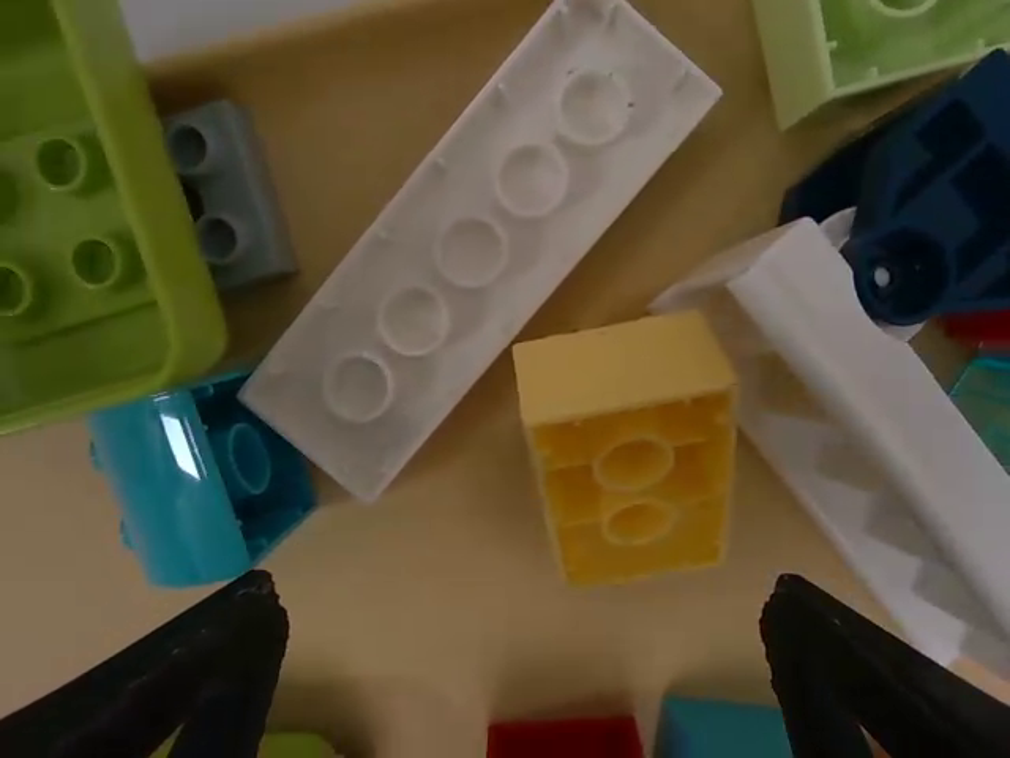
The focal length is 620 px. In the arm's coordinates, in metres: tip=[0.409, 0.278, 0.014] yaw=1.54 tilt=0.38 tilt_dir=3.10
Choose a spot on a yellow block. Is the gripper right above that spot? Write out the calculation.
Yellow block: at (635, 488)
Where the gripper would land: (520, 537)
Offset right in the picture ≈ 0.019 m
Offset up in the picture ≈ 0.017 m
Picture right, in the arm's axes = (cos(yaw), sin(yaw)) = (cos(1.54), sin(1.54)) = (0.031, 1.000)
Picture up, in the arm's axes = (-sin(yaw), cos(yaw)) = (-1.000, 0.031)
Move = offset right * picture right + offset up * picture up = 0.019 * (0.031, 1.000) + 0.017 * (-1.000, 0.031) = (-0.016, 0.020) m
Goal = tip + move = (0.409, 0.278) + (-0.016, 0.020) = (0.393, 0.298) m
Length of the move = sqrt((-0.016)^2 + 0.020^2) = 0.026 m
Lined up (within 0.02 m)? 0.026 >= 0.02, so no
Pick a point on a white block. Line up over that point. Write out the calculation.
White block: at (868, 420)
Where the gripper would land: (520, 537)
Offset right in the picture ≈ 0.047 m
Offset up in the picture ≈ 0.030 m
Picture right, in the arm's axes = (cos(yaw), sin(yaw)) = (cos(1.54), sin(1.54)) = (0.031, 1.000)
Picture up, in the arm's axes = (-sin(yaw), cos(yaw)) = (-1.000, 0.031)
Move = offset right * picture right + offset up * picture up = 0.047 * (0.031, 1.000) + 0.030 * (-1.000, 0.031) = (-0.029, 0.048) m
Goal = tip + move = (0.409, 0.278) + (-0.029, 0.048) = (0.380, 0.326) m
Length of the move = sqrt((-0.029)^2 + 0.048^2) = 0.056 m
Lined up before the move (within 0.02 m)? 0.056 >= 0.02, so no
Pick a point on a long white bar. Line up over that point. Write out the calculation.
Long white bar: at (483, 245)
Where the gripper would land: (520, 537)
Offset right in the picture ≈ -0.006 m
Offset up in the picture ≈ 0.058 m
Picture right, in the arm's axes = (cos(yaw), sin(yaw)) = (cos(1.54), sin(1.54)) = (0.031, 1.000)
Picture up, in the arm's axes = (-sin(yaw), cos(yaw)) = (-1.000, 0.031)
Move = offset right * picture right + offset up * picture up = -0.006 * (0.031, 1.000) + 0.058 * (-1.000, 0.031) = (-0.058, -0.004) m
Goal = tip + move = (0.409, 0.278) + (-0.058, -0.004) = (0.351, 0.274) m
Length of the move = sqrt((-0.058)^2 + (-0.004)^2) = 0.058 m
Lined up before the move (within 0.02 m)? 0.058 >= 0.02, so no
